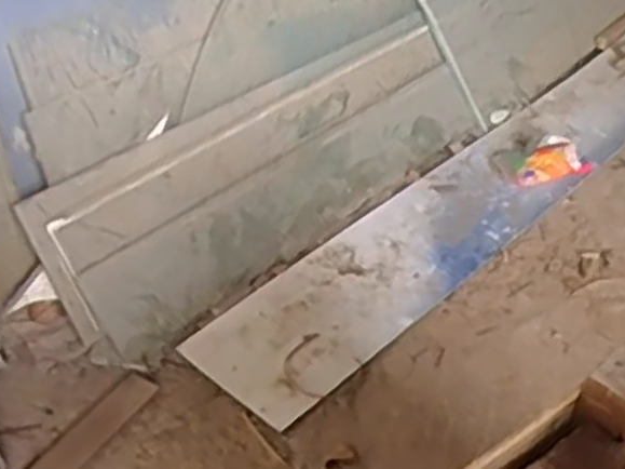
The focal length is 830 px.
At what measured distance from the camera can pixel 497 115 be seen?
1.622 m

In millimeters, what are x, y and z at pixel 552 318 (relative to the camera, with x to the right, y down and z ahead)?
(362, 126, 1232)

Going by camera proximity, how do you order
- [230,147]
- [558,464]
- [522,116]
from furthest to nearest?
[522,116] > [230,147] > [558,464]

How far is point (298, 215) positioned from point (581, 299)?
0.465 m

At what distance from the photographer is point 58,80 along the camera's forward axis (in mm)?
1125

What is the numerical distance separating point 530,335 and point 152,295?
1.801 feet

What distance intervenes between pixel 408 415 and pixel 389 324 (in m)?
0.158

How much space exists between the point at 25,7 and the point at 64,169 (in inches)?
8.98

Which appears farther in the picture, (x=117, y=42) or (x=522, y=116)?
(x=522, y=116)

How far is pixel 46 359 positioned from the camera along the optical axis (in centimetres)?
119.4

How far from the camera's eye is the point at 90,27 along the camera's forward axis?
114.9cm

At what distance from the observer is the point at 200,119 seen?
4.197ft

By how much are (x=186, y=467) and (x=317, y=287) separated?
1.168ft

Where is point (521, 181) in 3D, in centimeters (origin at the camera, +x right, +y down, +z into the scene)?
(38.0, -9.7, 148.2)

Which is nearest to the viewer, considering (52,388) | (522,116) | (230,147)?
(52,388)

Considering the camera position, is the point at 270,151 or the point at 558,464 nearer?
the point at 558,464

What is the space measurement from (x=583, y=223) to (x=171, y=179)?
2.289 ft

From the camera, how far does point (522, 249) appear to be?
1.342 metres

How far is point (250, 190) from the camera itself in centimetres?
130.4

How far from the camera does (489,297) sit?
125.9 centimetres

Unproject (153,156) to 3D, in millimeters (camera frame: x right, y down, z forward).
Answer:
(-232, -115, 1221)

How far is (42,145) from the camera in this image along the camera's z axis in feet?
3.758

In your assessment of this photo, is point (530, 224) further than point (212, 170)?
Yes
